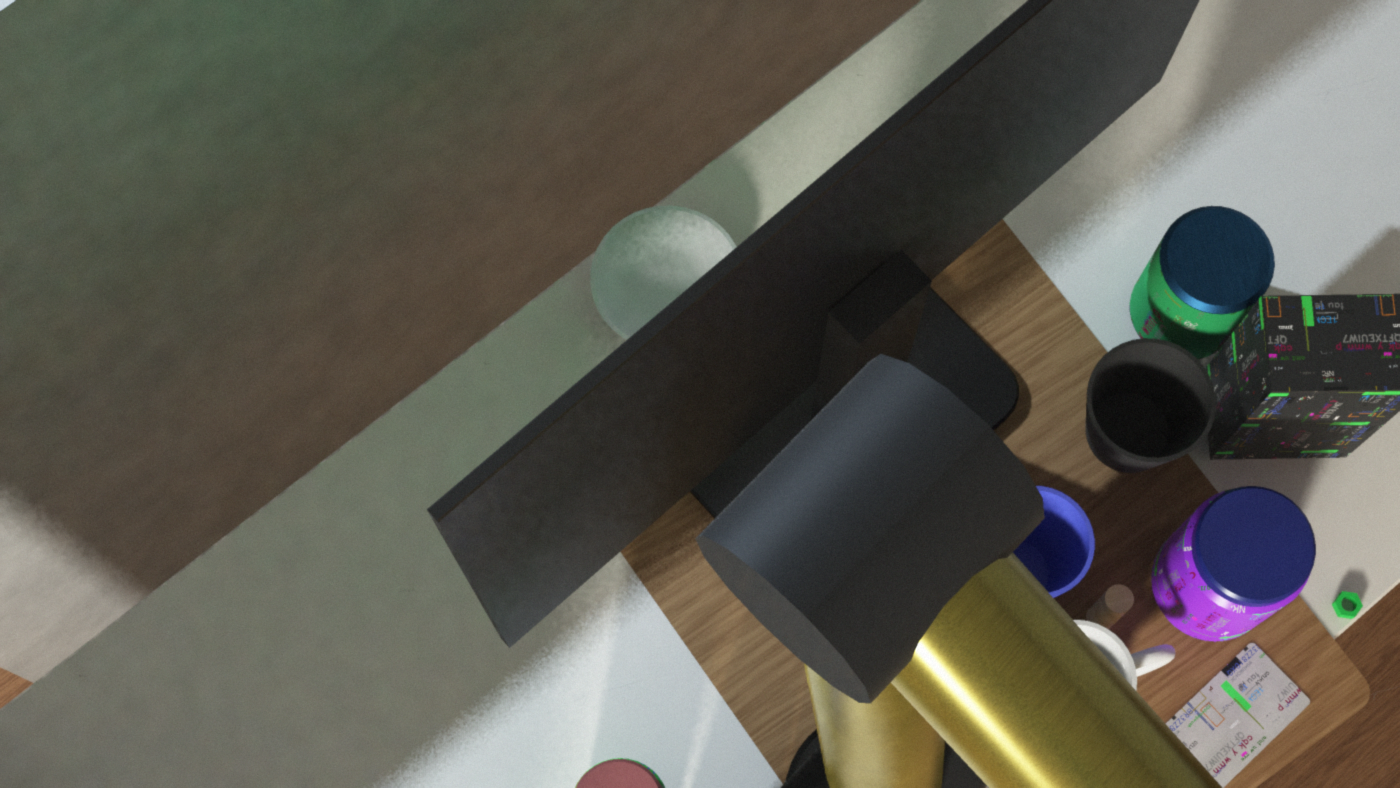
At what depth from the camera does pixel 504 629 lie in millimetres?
1197

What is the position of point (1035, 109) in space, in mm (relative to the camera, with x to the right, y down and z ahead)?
(183, -156, 1147)

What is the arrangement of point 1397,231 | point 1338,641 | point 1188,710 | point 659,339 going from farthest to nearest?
point 1338,641
point 1397,231
point 1188,710
point 659,339

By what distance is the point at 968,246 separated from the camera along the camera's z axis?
131.2cm

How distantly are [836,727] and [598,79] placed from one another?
88.3cm

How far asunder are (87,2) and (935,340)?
23.63 inches

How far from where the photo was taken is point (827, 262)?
107.3cm

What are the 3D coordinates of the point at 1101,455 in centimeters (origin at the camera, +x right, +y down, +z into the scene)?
(26.8, 4.1, 139.9)

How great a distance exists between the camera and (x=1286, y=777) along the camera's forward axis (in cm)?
199.2

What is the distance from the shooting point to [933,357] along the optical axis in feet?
4.701

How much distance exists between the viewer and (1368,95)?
4.912 ft

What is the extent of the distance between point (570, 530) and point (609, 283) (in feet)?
1.172

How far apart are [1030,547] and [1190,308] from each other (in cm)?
19.2

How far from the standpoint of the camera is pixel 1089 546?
1.302 metres

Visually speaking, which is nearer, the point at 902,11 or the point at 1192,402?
the point at 1192,402

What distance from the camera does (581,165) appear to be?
1.864 metres

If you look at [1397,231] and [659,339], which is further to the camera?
[1397,231]
